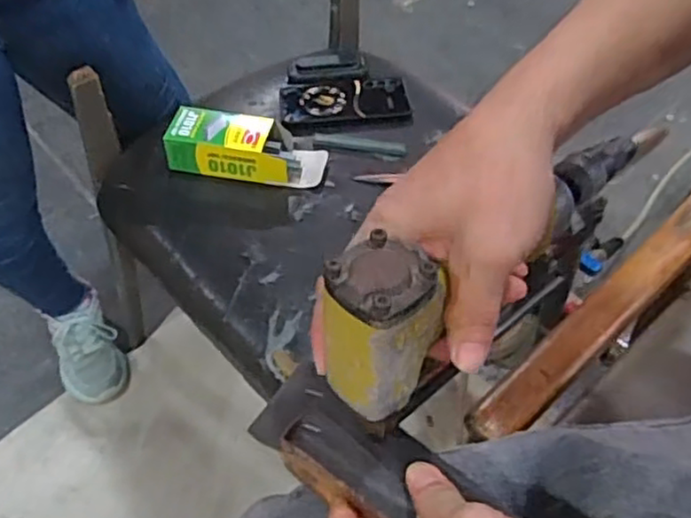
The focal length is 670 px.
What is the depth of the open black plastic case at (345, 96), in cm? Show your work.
Endpoints: (279, 96), (404, 85)
Physical span ≈ 16.9 cm
Apparent span = √((404 − 279)² + (96 − 85)²) = 125 px
Depth = focal length × physical span ÷ apparent span = 670 × 16.9 ÷ 125 = 90.6 cm
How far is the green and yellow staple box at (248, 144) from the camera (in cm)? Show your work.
Endpoints: (163, 137), (328, 160)
Physical span ≈ 19.8 cm
Apparent span = √((328 − 163)² + (160 − 137)²) = 167 px
Depth = focal length × physical span ÷ apparent span = 670 × 19.8 ÷ 167 = 79.4 cm
